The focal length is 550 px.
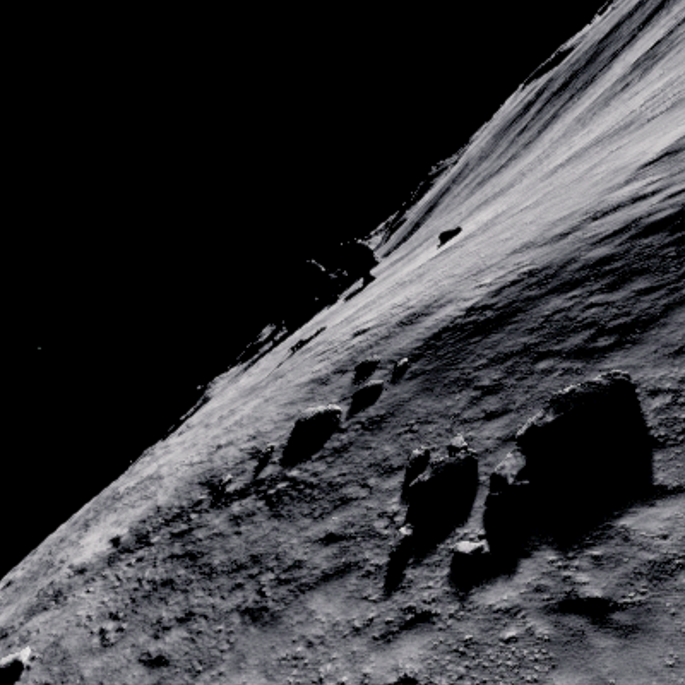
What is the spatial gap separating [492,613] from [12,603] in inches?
899

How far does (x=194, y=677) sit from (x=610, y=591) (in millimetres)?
7203

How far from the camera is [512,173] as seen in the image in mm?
58258

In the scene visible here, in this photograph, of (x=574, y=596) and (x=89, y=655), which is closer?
(x=574, y=596)

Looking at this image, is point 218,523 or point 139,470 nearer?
point 218,523

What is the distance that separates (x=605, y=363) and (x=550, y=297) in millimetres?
4208

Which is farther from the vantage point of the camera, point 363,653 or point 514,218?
point 514,218

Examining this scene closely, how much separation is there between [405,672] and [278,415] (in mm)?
13336

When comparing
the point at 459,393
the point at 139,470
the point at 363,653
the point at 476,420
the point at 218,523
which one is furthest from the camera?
the point at 139,470

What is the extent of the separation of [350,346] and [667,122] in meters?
15.0

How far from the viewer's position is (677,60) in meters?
36.6

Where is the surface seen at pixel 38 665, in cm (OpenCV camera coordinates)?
(-763, 810, 1294)

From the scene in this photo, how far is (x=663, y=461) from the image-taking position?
7.67 metres

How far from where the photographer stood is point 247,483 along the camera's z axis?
52.6 feet

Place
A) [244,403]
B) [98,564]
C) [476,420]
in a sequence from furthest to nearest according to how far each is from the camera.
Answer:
[244,403] > [98,564] > [476,420]

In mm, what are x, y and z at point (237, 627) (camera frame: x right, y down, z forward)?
(-2001, 5401, 9930)

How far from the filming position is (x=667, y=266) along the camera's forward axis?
12130mm

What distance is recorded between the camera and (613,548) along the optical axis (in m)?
6.90

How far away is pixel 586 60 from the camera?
3235 inches

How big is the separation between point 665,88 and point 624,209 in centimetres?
1949

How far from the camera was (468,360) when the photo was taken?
1411 centimetres

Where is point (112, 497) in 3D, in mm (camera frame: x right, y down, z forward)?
(-12443, 8400, 28593)

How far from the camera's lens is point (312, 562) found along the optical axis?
10437mm
